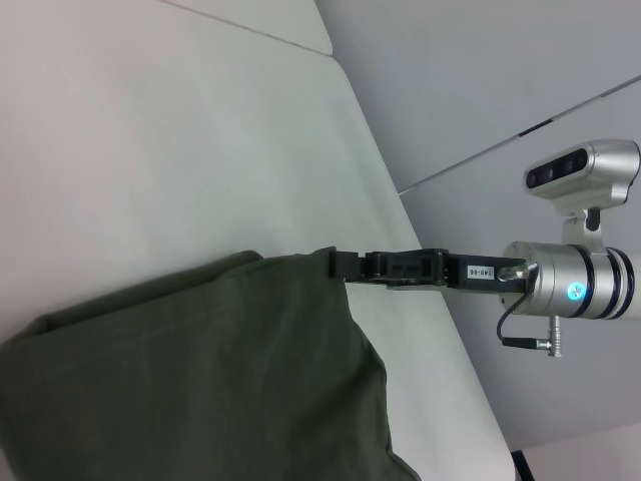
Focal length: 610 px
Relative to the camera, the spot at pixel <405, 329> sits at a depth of 65.5 cm.
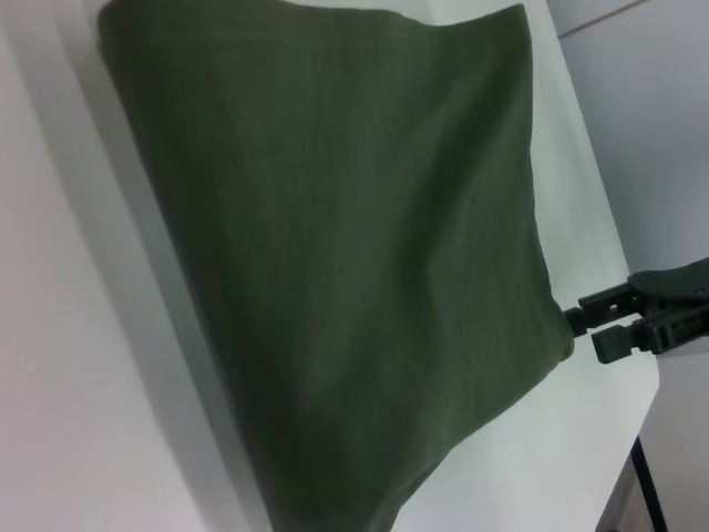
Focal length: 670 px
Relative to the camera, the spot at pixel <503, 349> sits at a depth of 34.6 cm.
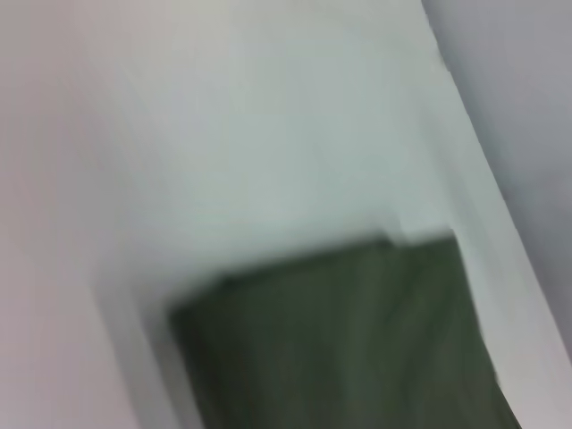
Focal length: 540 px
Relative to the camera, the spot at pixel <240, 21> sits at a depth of 42.5 cm.
